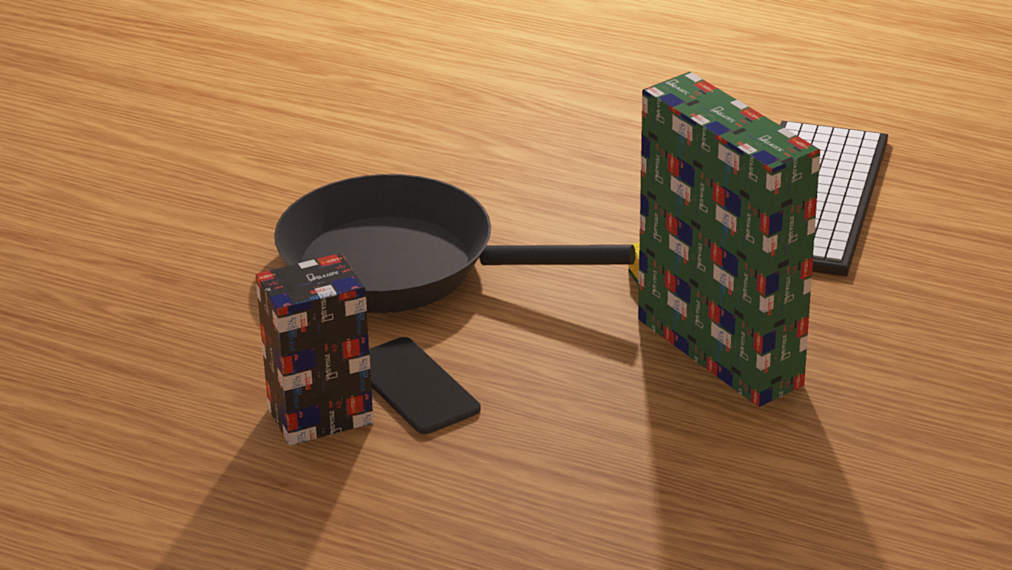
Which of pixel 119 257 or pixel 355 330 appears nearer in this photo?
pixel 355 330

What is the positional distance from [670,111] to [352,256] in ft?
1.53

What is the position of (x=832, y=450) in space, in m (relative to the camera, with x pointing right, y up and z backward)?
(0.322, -0.163, -2.257)

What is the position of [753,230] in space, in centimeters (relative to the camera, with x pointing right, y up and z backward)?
(24.0, 5.3, -221.8)

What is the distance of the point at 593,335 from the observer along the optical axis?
2.43m

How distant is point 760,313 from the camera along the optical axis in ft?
7.41

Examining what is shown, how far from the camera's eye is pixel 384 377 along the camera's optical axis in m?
2.36

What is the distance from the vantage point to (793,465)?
7.345ft

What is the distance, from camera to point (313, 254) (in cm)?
255.9

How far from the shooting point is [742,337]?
2.30 m

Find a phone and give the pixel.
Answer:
(418, 386)

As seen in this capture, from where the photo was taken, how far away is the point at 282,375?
223.2cm

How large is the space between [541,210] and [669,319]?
29.9cm

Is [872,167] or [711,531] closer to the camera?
[711,531]

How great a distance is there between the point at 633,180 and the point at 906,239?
330 millimetres

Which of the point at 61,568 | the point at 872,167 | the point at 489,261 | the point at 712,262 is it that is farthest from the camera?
the point at 872,167

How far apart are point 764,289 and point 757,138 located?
14.9 cm

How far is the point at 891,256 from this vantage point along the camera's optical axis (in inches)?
100.14
